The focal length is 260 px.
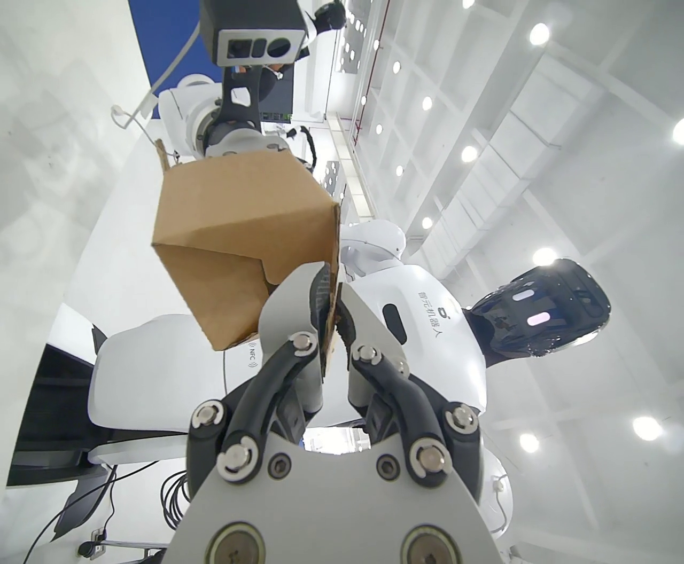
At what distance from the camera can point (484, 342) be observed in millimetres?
509

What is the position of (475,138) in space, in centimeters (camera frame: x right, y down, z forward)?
(262.1, -277.3, 455.2)

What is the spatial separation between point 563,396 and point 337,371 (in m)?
4.581

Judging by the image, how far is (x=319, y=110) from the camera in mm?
7526

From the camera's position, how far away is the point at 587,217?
3205 mm

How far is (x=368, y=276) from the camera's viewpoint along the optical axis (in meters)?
0.476

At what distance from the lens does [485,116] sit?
4.265 m

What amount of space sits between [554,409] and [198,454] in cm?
501.1

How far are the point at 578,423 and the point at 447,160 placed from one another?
4.717 metres

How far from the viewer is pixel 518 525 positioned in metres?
4.019

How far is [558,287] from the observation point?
44.6 centimetres

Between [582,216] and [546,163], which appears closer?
[582,216]

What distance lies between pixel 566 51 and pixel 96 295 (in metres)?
5.857

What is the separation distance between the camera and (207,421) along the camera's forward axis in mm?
72

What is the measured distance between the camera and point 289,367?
8.3cm

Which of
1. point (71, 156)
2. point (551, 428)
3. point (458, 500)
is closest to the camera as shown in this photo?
point (458, 500)

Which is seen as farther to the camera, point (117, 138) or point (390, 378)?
point (117, 138)

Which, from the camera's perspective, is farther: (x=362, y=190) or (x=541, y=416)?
(x=362, y=190)

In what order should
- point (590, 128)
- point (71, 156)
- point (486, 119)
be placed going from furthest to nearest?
point (486, 119), point (590, 128), point (71, 156)

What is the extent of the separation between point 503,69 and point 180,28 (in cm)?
497.8

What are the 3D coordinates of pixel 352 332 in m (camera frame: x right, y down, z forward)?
(0.008, 0.018, 0.105)

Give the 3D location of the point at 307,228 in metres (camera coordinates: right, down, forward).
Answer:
(-0.015, -0.035, 0.147)

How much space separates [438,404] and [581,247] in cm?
465.6
